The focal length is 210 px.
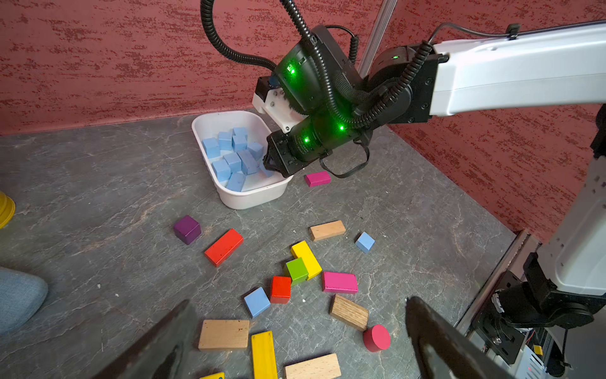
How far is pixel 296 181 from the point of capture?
52.1cm

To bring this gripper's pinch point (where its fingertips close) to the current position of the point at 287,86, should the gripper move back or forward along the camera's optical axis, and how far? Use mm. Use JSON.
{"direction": "forward", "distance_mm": 149}

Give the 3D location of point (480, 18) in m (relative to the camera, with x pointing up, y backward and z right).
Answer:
(0.425, -0.567, 0.481)

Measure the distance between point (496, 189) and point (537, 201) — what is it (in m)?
0.087

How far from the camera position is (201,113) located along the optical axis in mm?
610

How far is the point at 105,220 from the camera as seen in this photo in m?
0.357

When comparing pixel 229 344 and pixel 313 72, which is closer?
pixel 313 72

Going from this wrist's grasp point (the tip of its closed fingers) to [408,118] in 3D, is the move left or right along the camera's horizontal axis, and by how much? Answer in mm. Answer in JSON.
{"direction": "right", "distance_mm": 112}

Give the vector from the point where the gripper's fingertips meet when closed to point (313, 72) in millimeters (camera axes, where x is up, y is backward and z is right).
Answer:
(166, -133, 14)

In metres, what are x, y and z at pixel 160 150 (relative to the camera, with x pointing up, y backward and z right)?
(0.079, -0.481, -0.316)

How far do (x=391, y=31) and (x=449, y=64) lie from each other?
73.5 centimetres

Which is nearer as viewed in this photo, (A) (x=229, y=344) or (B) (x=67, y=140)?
(A) (x=229, y=344)

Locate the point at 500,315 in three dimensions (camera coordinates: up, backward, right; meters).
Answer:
(-0.224, -0.397, 0.375)

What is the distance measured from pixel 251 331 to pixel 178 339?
10.49 inches

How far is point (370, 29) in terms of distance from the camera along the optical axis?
76.9cm

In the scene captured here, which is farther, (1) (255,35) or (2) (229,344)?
(1) (255,35)

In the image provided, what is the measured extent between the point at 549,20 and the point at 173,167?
2.925 feet

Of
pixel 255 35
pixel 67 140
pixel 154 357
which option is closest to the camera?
pixel 154 357

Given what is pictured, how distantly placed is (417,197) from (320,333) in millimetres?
434

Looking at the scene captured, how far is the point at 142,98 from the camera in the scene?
0.517 m

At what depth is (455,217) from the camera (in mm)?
576

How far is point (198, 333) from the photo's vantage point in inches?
11.52

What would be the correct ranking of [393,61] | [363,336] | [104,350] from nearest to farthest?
[393,61] → [104,350] → [363,336]

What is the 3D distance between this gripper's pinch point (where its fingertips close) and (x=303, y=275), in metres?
0.265

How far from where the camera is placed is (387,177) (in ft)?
2.024

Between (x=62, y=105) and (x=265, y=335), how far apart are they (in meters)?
0.596

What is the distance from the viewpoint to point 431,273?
0.444 metres
